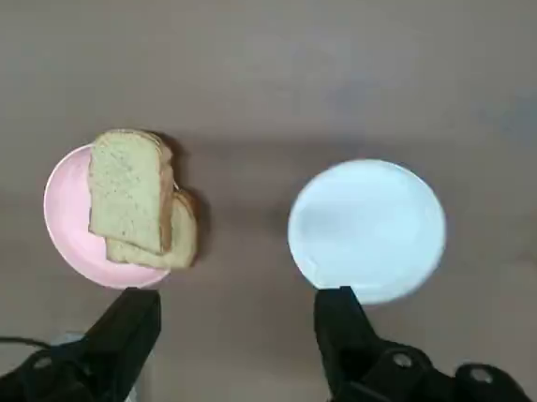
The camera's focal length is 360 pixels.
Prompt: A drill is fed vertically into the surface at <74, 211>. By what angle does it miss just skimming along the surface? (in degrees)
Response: 67°.

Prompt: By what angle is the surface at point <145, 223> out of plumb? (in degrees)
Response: 82°.

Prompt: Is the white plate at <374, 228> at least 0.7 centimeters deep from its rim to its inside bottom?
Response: Yes.

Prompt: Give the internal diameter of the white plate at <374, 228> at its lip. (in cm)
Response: 17.4 centimeters.

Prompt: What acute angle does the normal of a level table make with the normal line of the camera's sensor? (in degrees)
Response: 17°.

